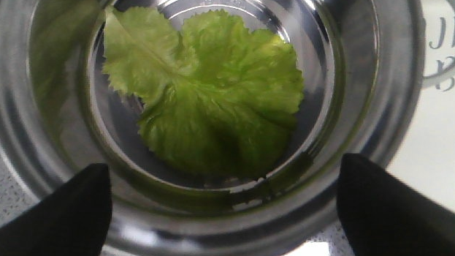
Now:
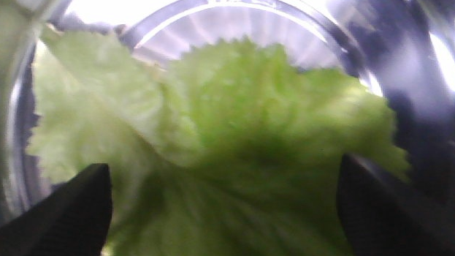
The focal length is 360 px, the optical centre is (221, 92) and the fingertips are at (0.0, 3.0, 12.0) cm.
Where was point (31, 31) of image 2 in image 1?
[104, 11]
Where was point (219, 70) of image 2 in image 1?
[209, 24]
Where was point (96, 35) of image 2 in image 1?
[146, 8]
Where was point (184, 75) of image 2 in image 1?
[191, 25]
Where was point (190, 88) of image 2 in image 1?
[194, 31]
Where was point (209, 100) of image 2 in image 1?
[203, 39]
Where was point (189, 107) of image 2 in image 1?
[193, 41]
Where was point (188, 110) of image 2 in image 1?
[192, 42]
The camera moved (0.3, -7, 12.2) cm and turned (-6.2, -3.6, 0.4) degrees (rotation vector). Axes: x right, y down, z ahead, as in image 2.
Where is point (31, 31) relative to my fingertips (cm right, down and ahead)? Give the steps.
Same point in image 1: (104, 11)
Lens distortion: small
Corrected for the turn = (104, 11) rotated by (6.2, 3.6, -0.4) degrees = (125, -28)
Parallax in x = 125 - 31 = 94 px
Pixels from centre = 125 - 221 = -96 px
Depth = (focal length * move right - pixels from centre * move ahead) / parallax = (360 * 0.3 - (-96) * 12.2) / 94 = (108 - (-1171.2)) / 94 = 1279.2 / 94 = 13.6 cm
Right of the camera = (x - centre x) * depth / focal length = (31 - 221) * 13.6 / 360 = -7.2 cm
Down from the camera = (y - centre y) * depth / focal length = (31 - 92) * 13.6 / 360 = -2.3 cm
Offset = (right, down, depth) - fingertips = (-7.2, -2.3, 13.6) - (0.0, 3.0, 12.0) = (-7.2, -5.3, 1.6) cm
If I closed now, would that point be between the fingertips? no
